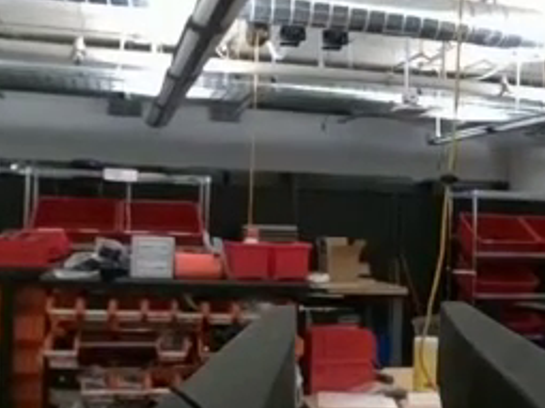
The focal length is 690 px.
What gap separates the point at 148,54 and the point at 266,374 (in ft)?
16.59

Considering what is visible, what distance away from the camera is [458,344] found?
0.09 metres

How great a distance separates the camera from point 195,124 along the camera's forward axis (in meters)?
5.62

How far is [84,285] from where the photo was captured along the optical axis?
2287 mm

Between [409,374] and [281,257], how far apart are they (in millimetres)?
838

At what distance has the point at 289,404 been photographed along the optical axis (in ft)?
0.28

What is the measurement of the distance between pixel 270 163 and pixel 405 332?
172.2 centimetres

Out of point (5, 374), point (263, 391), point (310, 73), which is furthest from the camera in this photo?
point (310, 73)

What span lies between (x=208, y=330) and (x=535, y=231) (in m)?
3.75

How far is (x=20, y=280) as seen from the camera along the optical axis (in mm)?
2601

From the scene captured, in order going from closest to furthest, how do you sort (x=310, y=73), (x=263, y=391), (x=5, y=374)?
(x=263, y=391)
(x=5, y=374)
(x=310, y=73)

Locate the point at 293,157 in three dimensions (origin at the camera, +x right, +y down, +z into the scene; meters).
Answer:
(0.177, -0.378, 5.618)

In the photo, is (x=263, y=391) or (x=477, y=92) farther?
(x=477, y=92)

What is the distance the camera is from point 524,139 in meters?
5.59

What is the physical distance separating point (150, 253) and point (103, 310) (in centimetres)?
24.3

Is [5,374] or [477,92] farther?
[477,92]

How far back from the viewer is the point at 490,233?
5385 millimetres

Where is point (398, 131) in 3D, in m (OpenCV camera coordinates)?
(1.048, -0.599, 5.713)

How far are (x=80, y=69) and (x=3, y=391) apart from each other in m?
2.94

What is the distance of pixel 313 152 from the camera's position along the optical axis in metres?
5.63

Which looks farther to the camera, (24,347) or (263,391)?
(24,347)

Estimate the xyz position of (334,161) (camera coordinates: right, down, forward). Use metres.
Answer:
(0.509, -0.345, 5.638)

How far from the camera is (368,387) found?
263.1 cm
